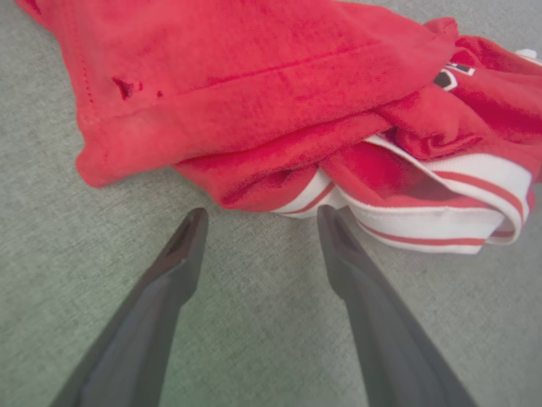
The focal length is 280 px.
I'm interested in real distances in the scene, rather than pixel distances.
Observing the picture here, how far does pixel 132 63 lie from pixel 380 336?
0.11 m

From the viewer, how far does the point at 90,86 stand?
0.330ft

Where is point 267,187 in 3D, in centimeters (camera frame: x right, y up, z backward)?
(-0.1, 0.6, -10.1)

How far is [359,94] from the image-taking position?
87mm

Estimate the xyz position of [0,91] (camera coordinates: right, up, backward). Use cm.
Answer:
(-12.2, 5.1, -11.8)

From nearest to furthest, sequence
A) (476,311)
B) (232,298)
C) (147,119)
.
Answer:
(147,119), (232,298), (476,311)

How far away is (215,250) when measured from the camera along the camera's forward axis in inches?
4.60

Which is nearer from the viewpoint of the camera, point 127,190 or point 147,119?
point 147,119

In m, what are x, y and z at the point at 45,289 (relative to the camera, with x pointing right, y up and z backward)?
(-0.083, -0.032, -0.100)

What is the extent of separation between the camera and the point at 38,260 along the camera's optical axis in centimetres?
10.2

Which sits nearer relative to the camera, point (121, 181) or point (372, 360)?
point (372, 360)

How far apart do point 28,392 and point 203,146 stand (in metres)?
0.10

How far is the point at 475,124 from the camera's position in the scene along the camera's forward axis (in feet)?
0.34

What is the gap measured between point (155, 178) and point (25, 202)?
0.05m

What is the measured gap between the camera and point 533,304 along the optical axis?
156 millimetres

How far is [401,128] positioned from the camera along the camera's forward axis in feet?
0.34

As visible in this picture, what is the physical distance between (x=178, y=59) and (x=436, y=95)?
3.65 inches

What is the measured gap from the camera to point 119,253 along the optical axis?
0.11 m

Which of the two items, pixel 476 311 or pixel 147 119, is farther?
pixel 476 311

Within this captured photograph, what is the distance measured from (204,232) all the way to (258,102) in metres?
0.05

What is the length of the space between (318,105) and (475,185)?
0.235ft

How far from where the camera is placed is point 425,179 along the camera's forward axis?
109 millimetres

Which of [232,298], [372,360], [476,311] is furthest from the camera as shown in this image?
[476,311]
